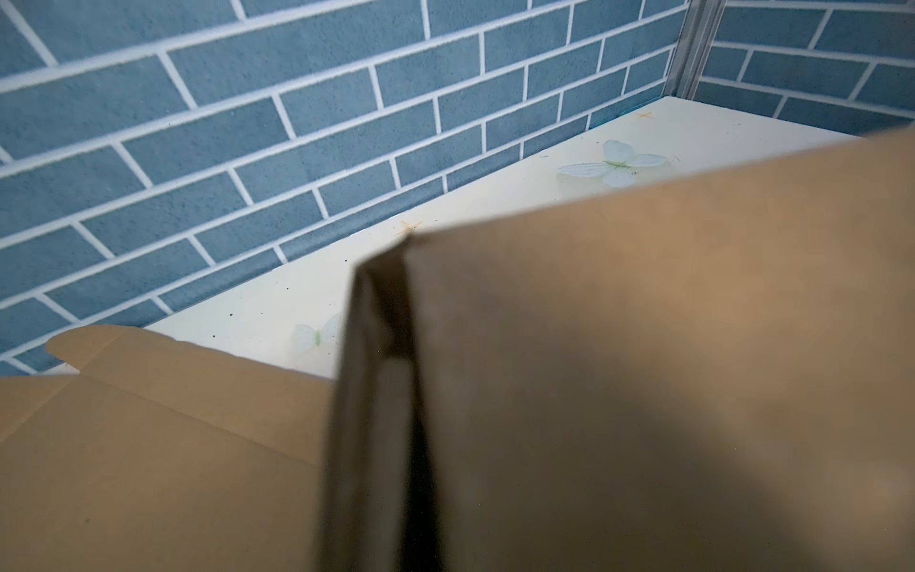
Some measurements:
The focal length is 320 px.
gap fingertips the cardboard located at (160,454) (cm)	22.9
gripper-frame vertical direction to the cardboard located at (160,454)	down
